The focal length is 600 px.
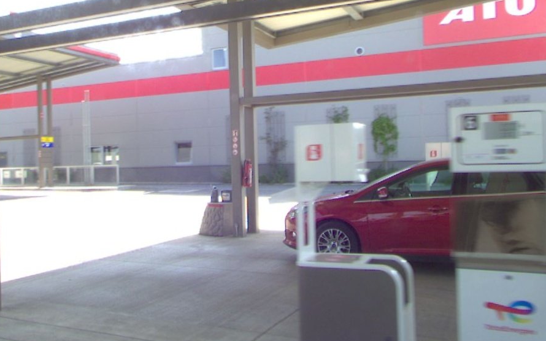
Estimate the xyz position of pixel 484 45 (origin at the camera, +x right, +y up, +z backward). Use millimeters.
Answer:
(9446, 5462, -28887)

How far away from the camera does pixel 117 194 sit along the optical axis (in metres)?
25.2

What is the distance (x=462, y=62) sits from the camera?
95.8 ft

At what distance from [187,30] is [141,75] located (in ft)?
104

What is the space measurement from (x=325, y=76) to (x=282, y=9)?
89.5ft

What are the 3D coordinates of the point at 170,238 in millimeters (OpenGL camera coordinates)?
(-1953, -1237, -11321)

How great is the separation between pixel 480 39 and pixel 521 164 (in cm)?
2725

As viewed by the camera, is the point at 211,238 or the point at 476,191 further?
the point at 211,238

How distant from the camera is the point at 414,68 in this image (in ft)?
98.3

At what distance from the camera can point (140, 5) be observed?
4.08 metres

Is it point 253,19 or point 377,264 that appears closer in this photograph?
point 253,19

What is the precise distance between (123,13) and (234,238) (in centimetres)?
748

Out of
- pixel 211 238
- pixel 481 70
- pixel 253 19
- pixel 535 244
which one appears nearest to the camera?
pixel 535 244

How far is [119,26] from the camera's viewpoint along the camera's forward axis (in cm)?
495

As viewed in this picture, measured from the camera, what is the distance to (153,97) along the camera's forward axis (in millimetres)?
34967

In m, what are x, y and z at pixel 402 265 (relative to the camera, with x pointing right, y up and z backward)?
(1.76, -1.27, -8.81)

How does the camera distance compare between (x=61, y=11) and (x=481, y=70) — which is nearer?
(x=61, y=11)

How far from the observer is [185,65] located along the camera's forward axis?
112 feet

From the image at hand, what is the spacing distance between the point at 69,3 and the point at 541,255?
3496 mm

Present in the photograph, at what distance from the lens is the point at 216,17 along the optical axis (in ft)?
15.2

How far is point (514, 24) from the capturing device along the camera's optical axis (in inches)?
1118

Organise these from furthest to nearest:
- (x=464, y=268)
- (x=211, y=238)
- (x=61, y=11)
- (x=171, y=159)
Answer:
(x=171, y=159), (x=211, y=238), (x=464, y=268), (x=61, y=11)

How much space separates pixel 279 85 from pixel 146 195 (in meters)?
11.1
